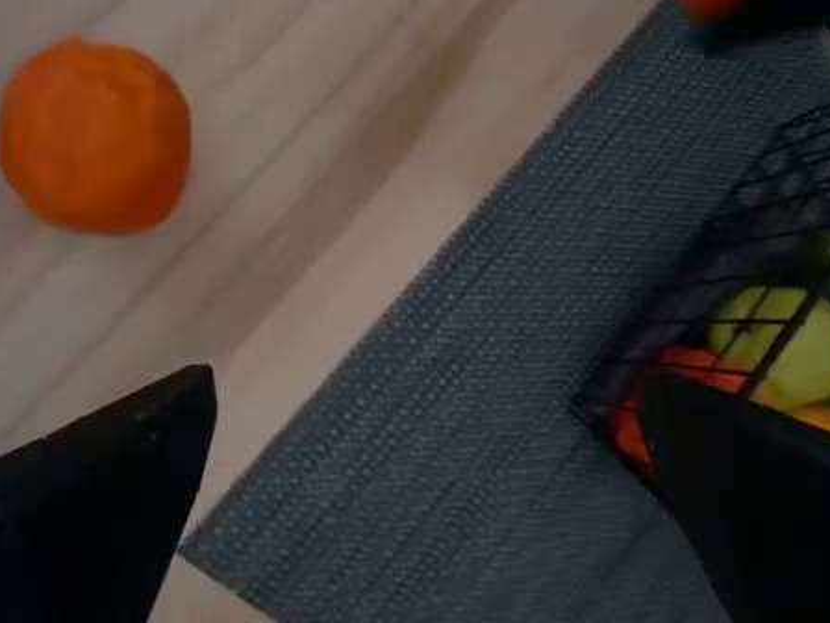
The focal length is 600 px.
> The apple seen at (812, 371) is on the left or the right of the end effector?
Right
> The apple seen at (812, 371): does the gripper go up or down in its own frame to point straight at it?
Down
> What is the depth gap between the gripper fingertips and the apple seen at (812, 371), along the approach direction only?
Approximately 7.8 inches
